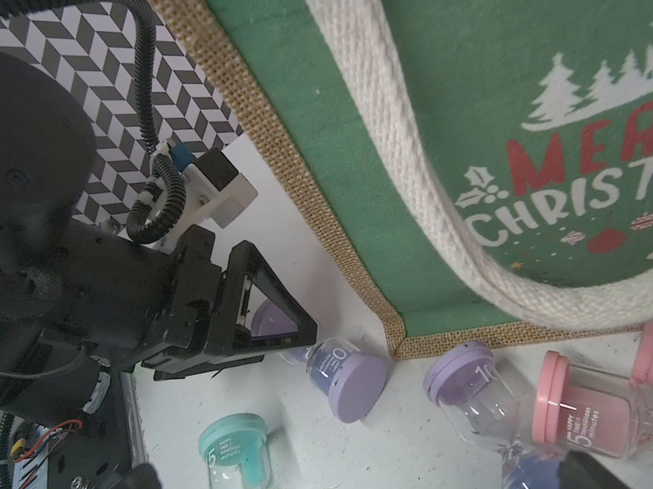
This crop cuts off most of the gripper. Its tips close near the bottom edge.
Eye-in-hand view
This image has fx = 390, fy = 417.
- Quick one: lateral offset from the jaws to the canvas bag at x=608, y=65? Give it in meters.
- right by 0.080 m
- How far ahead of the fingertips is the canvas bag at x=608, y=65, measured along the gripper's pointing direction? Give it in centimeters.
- 6.7 cm
